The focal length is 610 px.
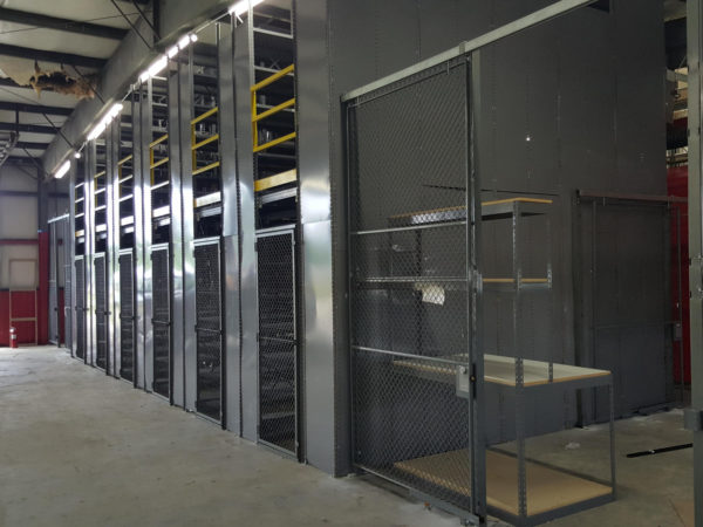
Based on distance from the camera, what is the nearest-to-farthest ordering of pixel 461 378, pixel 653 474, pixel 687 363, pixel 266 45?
pixel 461 378 → pixel 653 474 → pixel 266 45 → pixel 687 363

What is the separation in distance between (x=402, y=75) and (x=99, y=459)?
177 inches

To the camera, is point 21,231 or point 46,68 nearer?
point 46,68

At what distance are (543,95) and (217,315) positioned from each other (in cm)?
468

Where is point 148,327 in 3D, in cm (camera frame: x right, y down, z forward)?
(-308, 97, 920)

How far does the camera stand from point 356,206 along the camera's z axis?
5223mm

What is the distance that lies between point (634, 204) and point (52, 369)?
35.6 ft

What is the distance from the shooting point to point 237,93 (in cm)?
665

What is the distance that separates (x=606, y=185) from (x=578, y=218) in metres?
0.69

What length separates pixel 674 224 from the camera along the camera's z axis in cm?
896

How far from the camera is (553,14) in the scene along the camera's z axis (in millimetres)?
3316

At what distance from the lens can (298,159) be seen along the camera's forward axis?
5.59 m

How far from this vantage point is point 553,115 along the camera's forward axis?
21.7ft

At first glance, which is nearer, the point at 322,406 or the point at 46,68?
the point at 322,406

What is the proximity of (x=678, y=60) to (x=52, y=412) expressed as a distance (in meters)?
10.2

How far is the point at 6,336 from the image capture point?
53.6 feet

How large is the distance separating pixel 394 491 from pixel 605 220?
13.5 ft

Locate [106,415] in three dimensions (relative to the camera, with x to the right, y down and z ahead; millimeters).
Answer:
(-3138, 1940, 7758)

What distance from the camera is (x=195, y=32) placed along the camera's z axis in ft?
24.4

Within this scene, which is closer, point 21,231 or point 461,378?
point 461,378

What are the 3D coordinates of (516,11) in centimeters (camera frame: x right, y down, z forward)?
(174, -267, 641)

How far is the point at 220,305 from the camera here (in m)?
7.06

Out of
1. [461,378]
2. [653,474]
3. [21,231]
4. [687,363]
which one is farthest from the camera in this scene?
[21,231]
